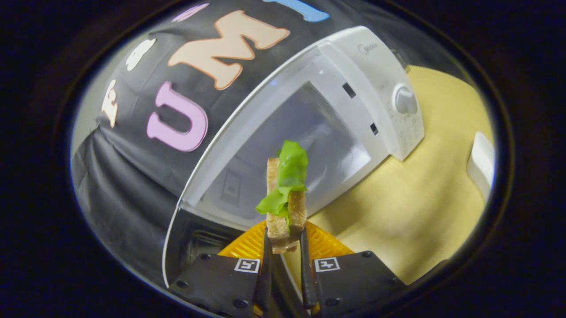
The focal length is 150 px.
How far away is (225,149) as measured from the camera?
159mm

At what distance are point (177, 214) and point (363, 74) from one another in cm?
34.7

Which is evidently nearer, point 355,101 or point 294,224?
point 294,224

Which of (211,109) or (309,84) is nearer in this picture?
(309,84)

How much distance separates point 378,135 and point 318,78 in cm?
14.0

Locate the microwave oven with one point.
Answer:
(310, 119)

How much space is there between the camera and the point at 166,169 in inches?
21.01

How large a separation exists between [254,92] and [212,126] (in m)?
0.440

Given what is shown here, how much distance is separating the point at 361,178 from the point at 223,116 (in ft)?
1.630

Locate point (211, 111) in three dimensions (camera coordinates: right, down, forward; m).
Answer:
(-0.268, -0.219, 0.450)

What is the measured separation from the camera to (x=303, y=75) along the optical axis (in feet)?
0.411

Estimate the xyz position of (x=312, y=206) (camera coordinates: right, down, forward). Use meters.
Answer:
(0.060, 0.101, 0.272)

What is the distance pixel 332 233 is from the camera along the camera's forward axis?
0.232m

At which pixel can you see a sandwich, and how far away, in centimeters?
(285,198), 11.9 centimeters

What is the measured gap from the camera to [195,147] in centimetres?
51.0

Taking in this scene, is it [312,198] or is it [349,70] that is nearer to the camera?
[349,70]

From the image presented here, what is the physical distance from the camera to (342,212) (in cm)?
25.0

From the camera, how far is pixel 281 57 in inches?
14.59

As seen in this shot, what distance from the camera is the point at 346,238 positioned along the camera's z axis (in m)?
0.206
